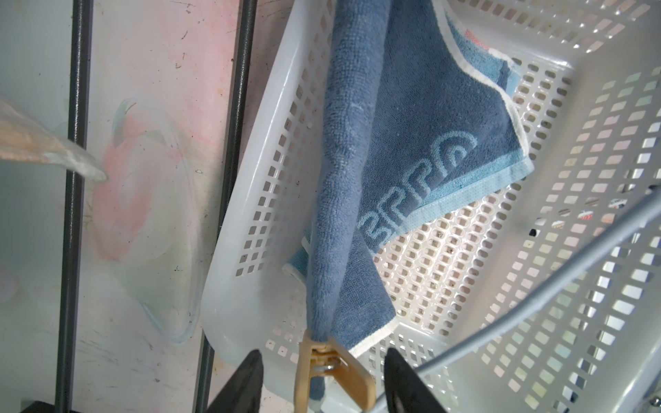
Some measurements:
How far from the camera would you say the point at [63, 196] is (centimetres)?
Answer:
27.0 cm
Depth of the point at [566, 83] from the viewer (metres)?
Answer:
0.211 m
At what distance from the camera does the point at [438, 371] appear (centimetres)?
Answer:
20.9 cm
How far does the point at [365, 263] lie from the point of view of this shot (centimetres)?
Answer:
18.5 cm
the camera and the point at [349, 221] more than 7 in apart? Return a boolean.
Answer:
False
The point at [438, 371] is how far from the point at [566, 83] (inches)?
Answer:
10.7 in
